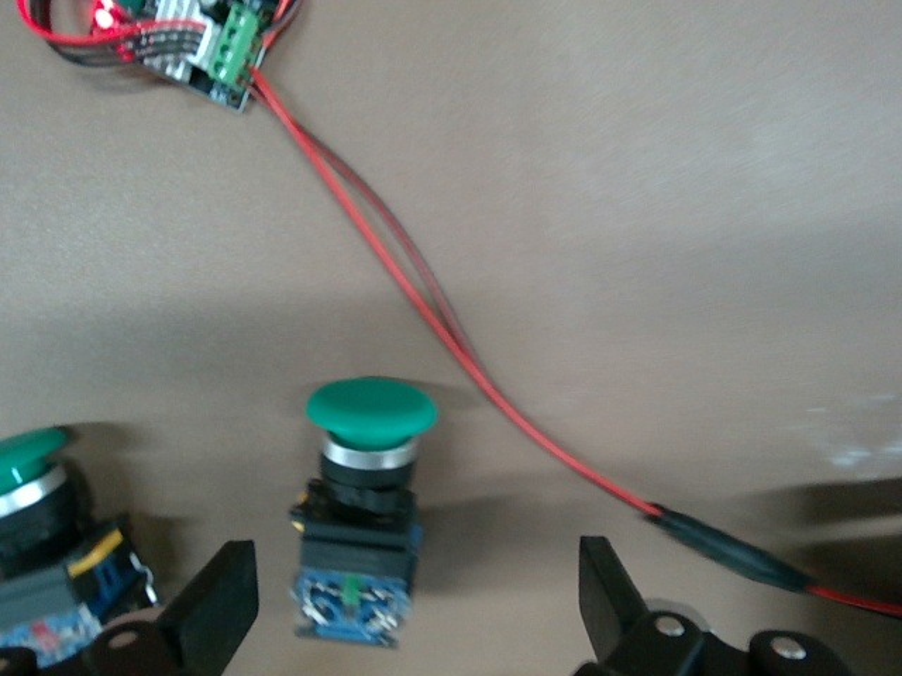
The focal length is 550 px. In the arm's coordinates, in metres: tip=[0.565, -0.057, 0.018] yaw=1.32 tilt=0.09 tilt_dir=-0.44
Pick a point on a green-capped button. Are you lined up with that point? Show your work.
Green-capped button: pixel (361, 513)
Going straight down, the gripper lands at: (423, 536)
Error right in the picture ≈ -0.017 m
Error up in the picture ≈ 0.012 m
Picture right, in the arm's axes = (cos(yaw), sin(yaw)) = (cos(1.32), sin(1.32)) = (0.248, 0.969)
Picture up, in the arm's axes = (-sin(yaw), cos(yaw)) = (-0.969, 0.248)
Move = error right × picture right + error up × picture up = -0.017 × (0.248, 0.969) + 0.012 × (-0.969, 0.248) = (-0.016, -0.013) m
Goal = tip + move = (0.565, -0.057) + (-0.016, -0.013) = (0.549, -0.070) m
Distance to move = √((-0.016)² + (-0.013)²) = 0.021 m
Lined up (within 0.02 m)? 0.021 ≥ 0.02, so no
